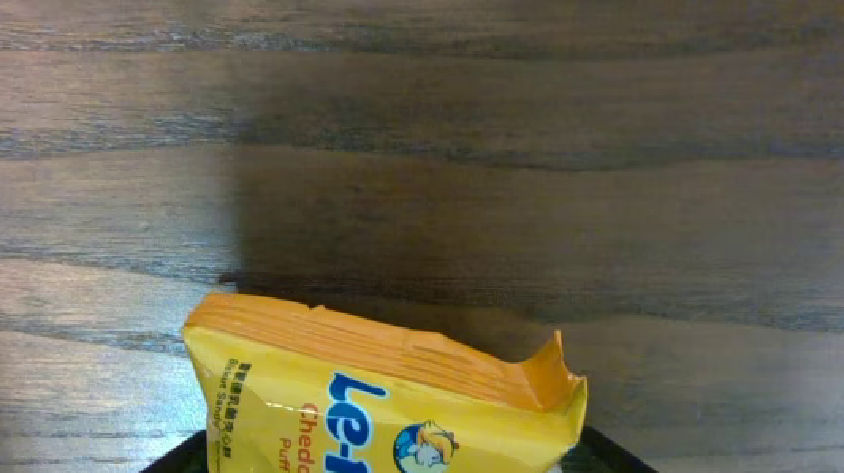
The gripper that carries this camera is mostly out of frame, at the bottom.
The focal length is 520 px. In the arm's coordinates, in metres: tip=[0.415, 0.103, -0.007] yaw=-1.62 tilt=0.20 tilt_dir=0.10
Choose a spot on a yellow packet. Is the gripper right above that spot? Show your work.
Yellow packet: at (387, 435)
Going straight down, the gripper lands at: (386, 470)
Offset right in the picture ~ 0.001 m
Offset up in the picture ~ 0.019 m
Picture right, in the arm's axes = (cos(yaw), sin(yaw)) = (cos(-1.62), sin(-1.62)) = (-0.049, -0.999)
Picture up, in the arm's axes = (-sin(yaw), cos(yaw)) = (0.999, -0.049)
Move = offset right * picture right + offset up * picture up = 0.001 * (-0.049, -0.999) + 0.019 * (0.999, -0.049) = (0.019, -0.002) m
Goal = tip + move = (0.415, 0.103) + (0.019, -0.002) = (0.434, 0.101) m
Length of the move = sqrt(0.019**2 + (-0.002)**2) = 0.019 m
Lined up (within 0.02 m)? 0.019 < 0.02, so yes
